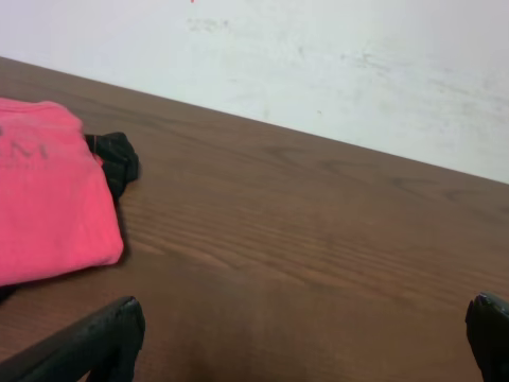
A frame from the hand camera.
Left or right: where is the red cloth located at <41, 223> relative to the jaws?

left

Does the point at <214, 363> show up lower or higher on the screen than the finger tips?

lower

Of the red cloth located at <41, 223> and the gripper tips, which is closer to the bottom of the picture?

the gripper tips

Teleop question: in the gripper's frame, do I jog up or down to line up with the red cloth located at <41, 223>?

down

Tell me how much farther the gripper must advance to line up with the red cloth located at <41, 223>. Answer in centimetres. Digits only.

15.1

